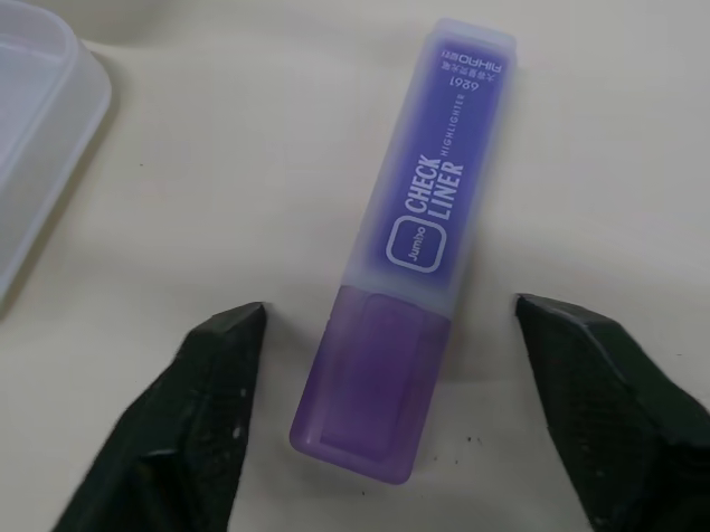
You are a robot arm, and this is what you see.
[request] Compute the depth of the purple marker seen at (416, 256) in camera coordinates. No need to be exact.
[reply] ~0.10 m
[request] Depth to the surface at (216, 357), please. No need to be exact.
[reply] ~0.07 m
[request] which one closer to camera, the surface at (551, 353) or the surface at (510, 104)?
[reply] The surface at (551, 353)
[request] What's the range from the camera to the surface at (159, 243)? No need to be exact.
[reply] ~0.11 m
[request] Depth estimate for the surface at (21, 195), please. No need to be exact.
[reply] ~0.11 m
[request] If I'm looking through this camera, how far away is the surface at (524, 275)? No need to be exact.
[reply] ~0.11 m
